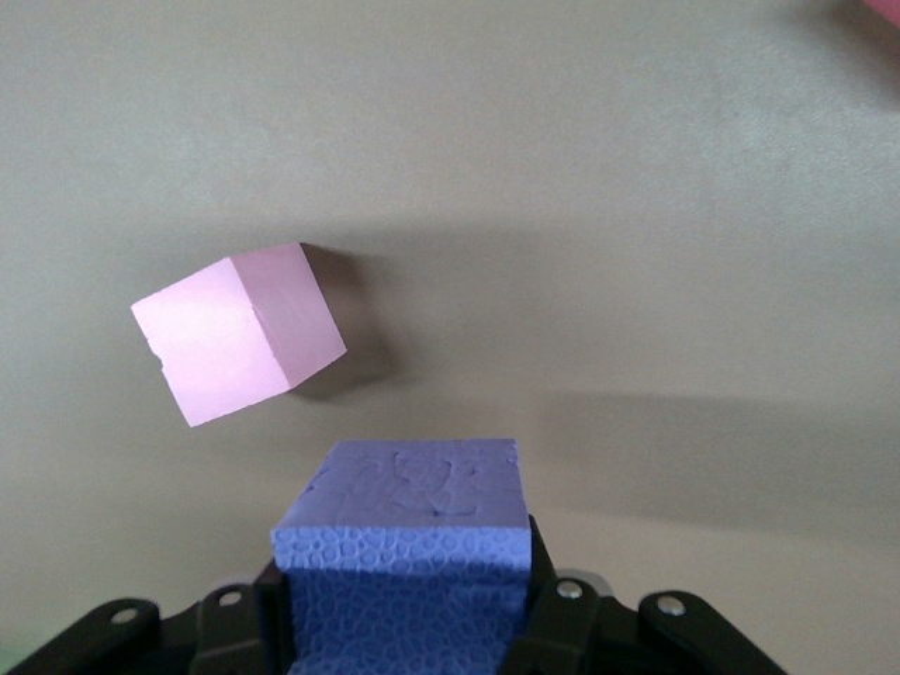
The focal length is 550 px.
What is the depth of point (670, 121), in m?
0.225
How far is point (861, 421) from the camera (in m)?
0.235
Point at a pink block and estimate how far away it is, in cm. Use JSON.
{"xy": [242, 329], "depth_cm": 23.2}
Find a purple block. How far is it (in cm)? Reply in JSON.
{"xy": [401, 547], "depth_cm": 11.6}
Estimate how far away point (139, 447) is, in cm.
34.4
